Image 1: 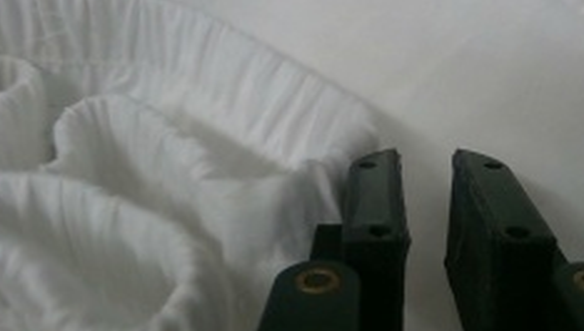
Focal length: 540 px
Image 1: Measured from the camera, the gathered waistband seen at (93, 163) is 18.0 cm away.
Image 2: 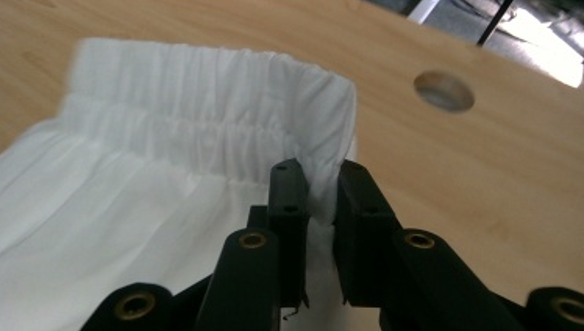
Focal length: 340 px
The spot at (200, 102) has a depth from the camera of 17.0 cm.
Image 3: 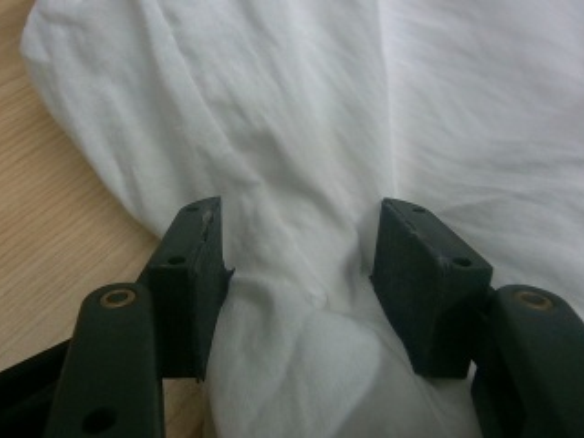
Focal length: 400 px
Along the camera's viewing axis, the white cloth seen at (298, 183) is 10.5 cm out.
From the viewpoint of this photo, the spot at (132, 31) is 12.8 cm away.
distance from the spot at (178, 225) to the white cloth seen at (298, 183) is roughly 3.5 cm
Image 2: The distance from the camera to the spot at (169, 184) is 18.4 cm.
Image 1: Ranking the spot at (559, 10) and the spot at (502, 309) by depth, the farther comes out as the spot at (559, 10).
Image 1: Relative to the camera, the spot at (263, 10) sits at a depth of 23.0 cm.
